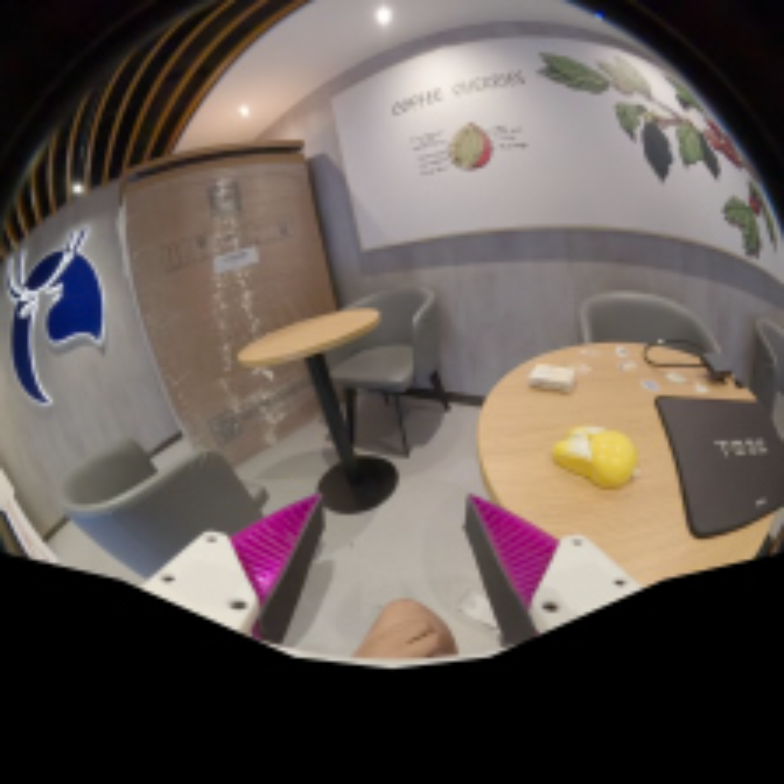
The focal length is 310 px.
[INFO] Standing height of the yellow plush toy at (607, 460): 3.2 cm
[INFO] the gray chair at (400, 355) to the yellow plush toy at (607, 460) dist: 152.6 cm
